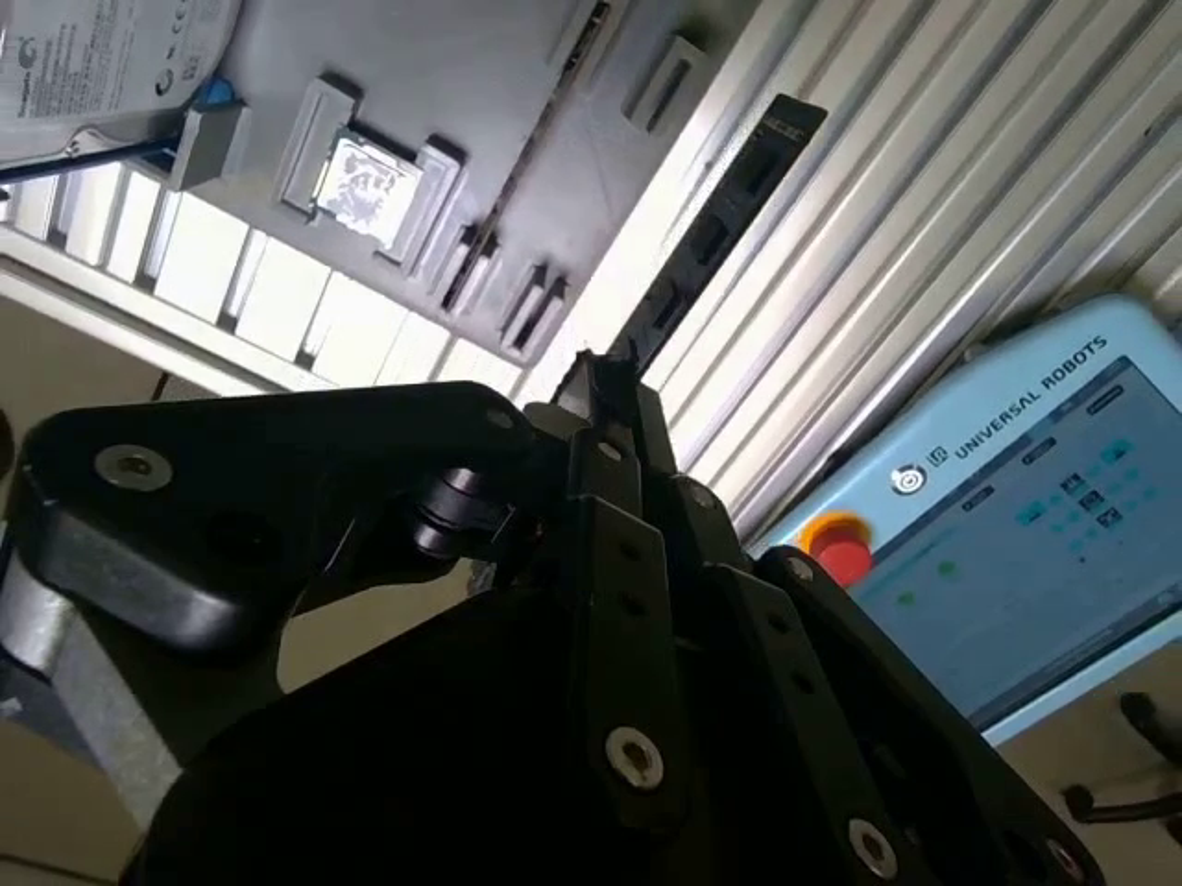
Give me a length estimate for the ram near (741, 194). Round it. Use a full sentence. The estimate for the length of the ram near (741, 194) is 6 centimeters.
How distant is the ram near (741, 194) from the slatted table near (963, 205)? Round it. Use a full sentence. The ram near (741, 194) lies at a distance from the slatted table near (963, 205) of about 23 centimeters.
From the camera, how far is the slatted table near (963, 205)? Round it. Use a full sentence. As far as I can tell, the slatted table near (963, 205) is 32 centimeters from the camera.
